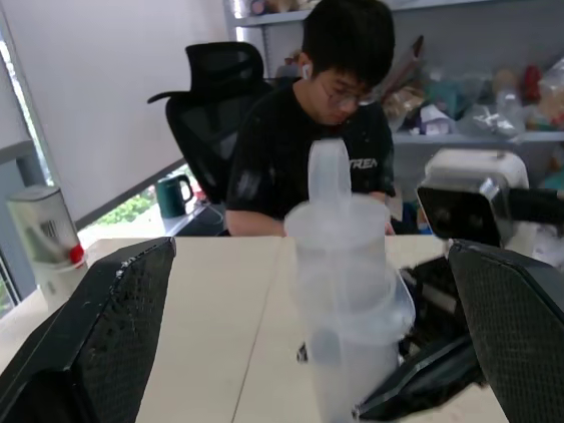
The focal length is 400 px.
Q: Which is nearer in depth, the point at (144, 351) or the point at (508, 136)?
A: point at (144, 351)
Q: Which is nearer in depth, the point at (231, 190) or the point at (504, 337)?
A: point at (504, 337)
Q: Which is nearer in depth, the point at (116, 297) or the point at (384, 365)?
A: point at (116, 297)
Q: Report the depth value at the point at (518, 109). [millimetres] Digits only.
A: 1451
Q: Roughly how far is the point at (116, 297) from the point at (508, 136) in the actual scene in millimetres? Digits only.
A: 1611
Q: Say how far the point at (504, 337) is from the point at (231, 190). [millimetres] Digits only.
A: 924
